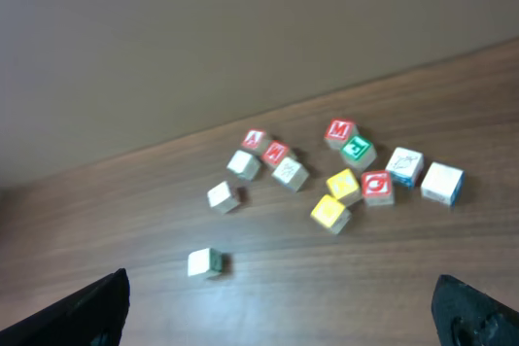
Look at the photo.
To line up with the red-lettered block near (377,190), the gripper should sidestep right.
In the image, the red-lettered block near (377,190) is, relative to the small pale wooden cube near (291,174), on the right.
